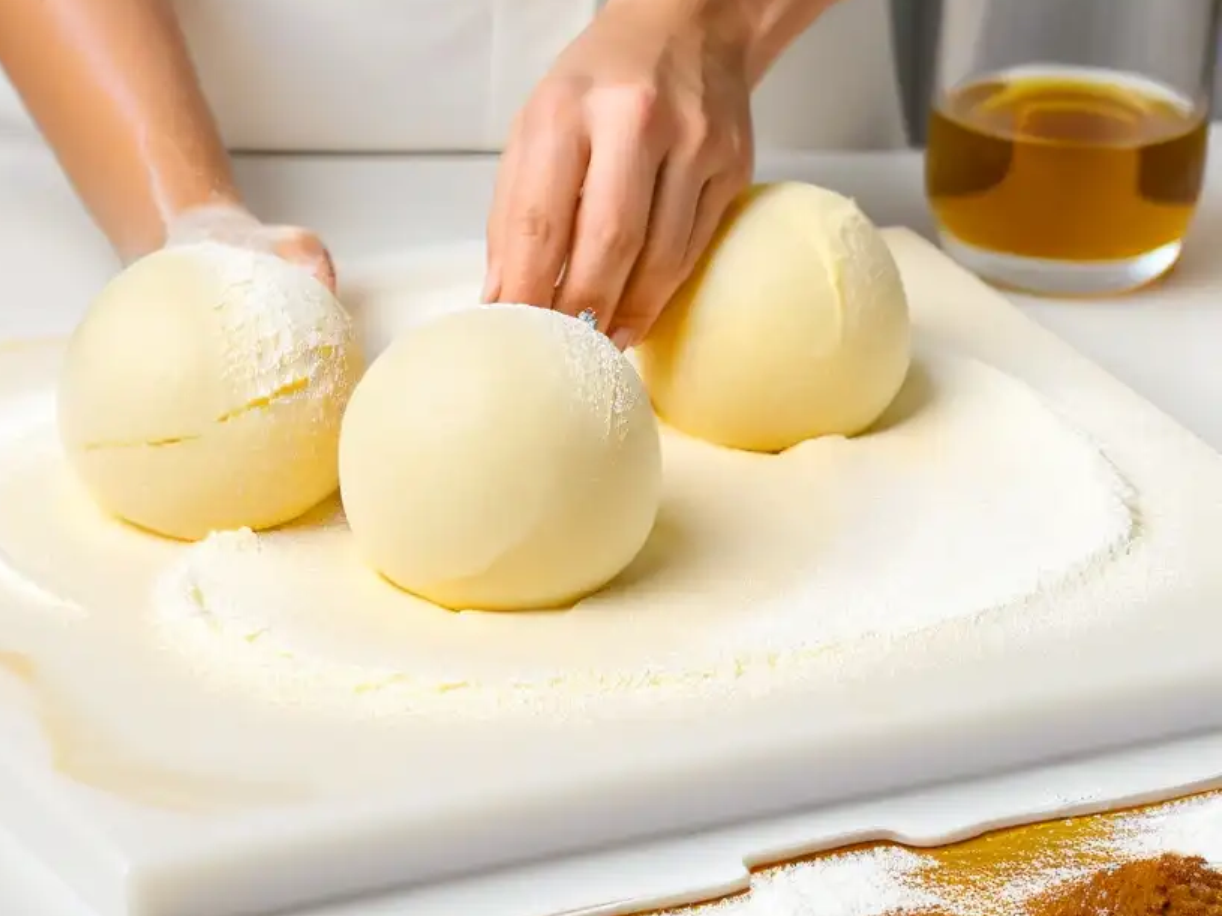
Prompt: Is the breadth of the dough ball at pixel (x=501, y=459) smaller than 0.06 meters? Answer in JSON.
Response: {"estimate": false}

